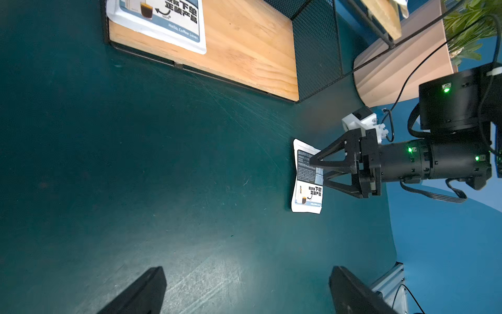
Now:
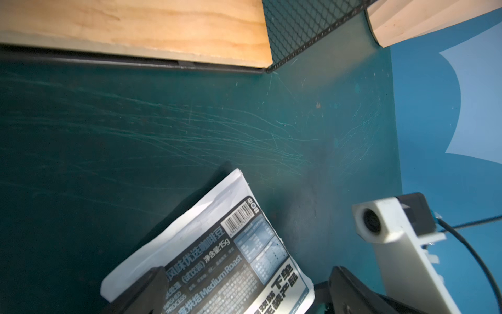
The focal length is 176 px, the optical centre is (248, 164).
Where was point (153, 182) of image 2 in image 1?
[254, 127]
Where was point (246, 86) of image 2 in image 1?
[287, 107]
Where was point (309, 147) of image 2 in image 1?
[314, 143]
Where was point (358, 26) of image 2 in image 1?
[350, 93]
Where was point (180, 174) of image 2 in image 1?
[262, 129]
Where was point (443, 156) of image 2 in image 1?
hidden
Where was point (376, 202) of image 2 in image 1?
moved
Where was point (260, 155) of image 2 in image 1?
[290, 136]
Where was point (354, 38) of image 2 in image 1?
[346, 99]
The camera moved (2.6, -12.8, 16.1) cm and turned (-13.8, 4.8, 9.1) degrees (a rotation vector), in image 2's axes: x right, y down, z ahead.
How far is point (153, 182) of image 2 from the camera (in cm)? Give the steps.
In image 1: (254, 127)
Lens distortion: small
Corrected for the turn = (254, 127) rotated by (13.8, -4.8, -9.1) degrees = (229, 80)
Disparity in y = 80 - 182 = -102 px
Pixels from centre = 80 - 164 = -84 px
Depth = (focal length * move down - pixels from centre * move ahead) / disparity = (176 * (-12.8) - (-84) * 16.1) / (-102) = (-2252.8 - (-1352.4)) / (-102) = -900.4 / (-102) = 8.8 cm
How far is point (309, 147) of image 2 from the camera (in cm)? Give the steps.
In image 1: (314, 143)
Lens distortion: small
Corrected for the turn = (314, 143) rotated by (13.8, -4.8, -9.1) degrees = (294, 89)
Disparity in y = 89 - 147 = -58 px
Pixels from centre = 89 - 164 = -75 px
Depth = (focal length * move down - pixels from centre * move ahead) / disparity = (176 * (-12.8) - (-75) * 16.1) / (-58) = (-2252.8 - (-1207.5)) / (-58) = -1045.3 / (-58) = 18.0 cm
